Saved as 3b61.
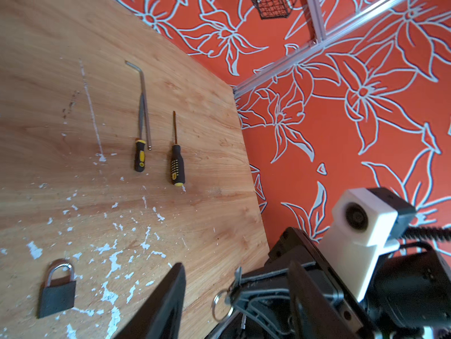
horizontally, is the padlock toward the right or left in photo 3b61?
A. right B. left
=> B
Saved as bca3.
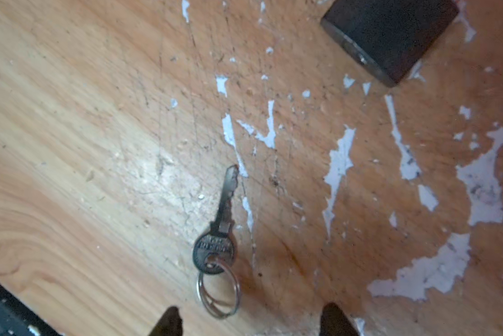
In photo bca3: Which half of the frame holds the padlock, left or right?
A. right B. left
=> A
